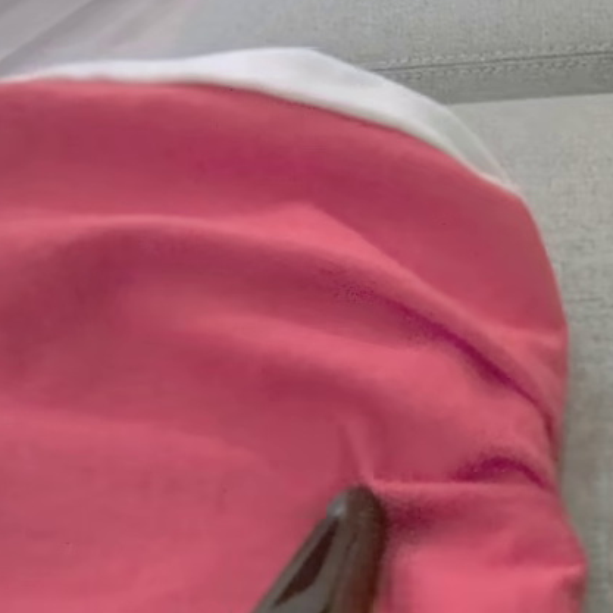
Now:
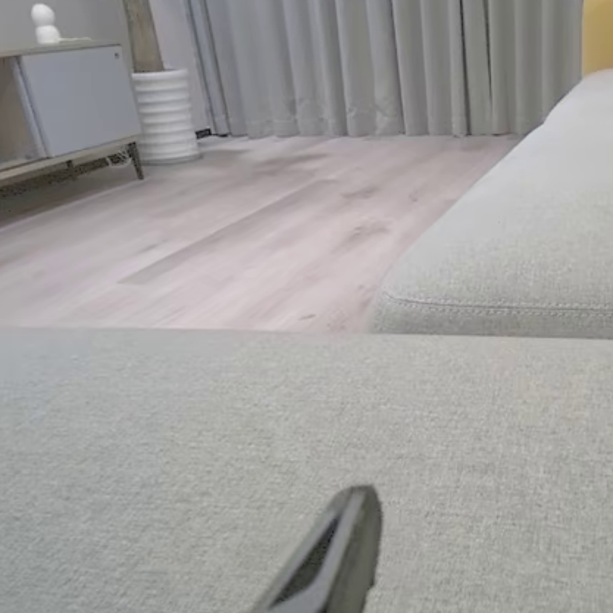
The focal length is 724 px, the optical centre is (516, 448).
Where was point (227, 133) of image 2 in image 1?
out of view
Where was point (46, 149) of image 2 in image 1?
out of view
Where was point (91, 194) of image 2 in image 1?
out of view
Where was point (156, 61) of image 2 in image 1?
out of view
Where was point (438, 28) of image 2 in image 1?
out of view
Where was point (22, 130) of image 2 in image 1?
out of view
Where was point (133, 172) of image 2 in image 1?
out of view
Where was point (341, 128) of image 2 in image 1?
out of view
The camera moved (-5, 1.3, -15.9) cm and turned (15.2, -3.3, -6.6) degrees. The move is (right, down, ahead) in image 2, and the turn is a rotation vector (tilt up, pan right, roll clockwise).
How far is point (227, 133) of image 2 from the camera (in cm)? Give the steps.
In image 1: out of view, so can't triangulate
Depth by eye ≈ 373.6 cm
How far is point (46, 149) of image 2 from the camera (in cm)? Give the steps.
In image 1: out of view, so can't triangulate
Depth by eye ≈ 237.1 cm
